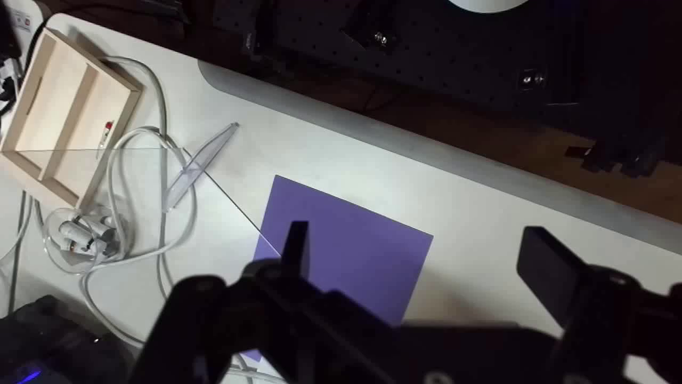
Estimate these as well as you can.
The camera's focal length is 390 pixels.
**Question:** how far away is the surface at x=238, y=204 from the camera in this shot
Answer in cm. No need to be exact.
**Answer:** 64

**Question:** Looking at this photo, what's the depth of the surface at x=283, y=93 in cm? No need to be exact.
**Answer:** 58

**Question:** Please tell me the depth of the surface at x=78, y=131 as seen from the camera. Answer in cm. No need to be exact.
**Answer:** 70

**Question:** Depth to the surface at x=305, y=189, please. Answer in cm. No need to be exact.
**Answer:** 60

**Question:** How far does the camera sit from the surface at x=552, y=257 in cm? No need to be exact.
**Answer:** 14

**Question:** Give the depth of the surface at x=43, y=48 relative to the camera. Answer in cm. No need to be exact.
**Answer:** 67

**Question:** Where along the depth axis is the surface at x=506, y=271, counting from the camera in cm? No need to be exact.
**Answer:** 54

